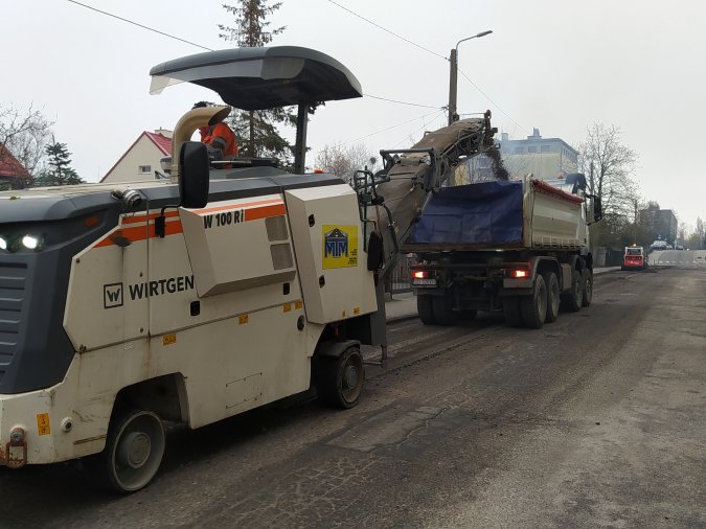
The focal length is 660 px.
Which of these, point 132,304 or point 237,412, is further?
point 237,412

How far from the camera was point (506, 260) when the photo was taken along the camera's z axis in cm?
1268

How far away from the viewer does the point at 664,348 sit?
10941 millimetres

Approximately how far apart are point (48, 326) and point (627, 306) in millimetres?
17168

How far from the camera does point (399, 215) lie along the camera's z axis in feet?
30.6

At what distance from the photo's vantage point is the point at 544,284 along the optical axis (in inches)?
531

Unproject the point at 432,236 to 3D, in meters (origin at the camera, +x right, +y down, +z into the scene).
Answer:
(1.57, -0.55, 12.94)

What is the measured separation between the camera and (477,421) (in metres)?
6.39

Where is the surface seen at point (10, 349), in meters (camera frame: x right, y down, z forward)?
(-2.02, 0.50, 3.87)

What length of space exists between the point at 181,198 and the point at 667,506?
12.6 feet

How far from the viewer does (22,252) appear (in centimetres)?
396

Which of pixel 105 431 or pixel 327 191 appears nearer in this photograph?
pixel 105 431

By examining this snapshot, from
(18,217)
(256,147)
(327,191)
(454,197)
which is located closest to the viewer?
(18,217)

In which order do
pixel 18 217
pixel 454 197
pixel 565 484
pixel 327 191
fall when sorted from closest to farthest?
1. pixel 18 217
2. pixel 565 484
3. pixel 327 191
4. pixel 454 197

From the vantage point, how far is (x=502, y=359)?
9.76 m

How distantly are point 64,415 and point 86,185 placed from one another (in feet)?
6.43

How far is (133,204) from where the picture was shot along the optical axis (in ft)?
14.1

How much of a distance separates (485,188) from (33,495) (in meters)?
9.74

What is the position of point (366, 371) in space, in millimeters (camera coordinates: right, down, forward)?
(185, 1450, 8883)

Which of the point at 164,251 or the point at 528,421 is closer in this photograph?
the point at 164,251

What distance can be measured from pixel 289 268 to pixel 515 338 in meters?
7.10

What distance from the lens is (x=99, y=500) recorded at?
4478 millimetres

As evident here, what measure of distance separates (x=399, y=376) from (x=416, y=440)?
271 cm
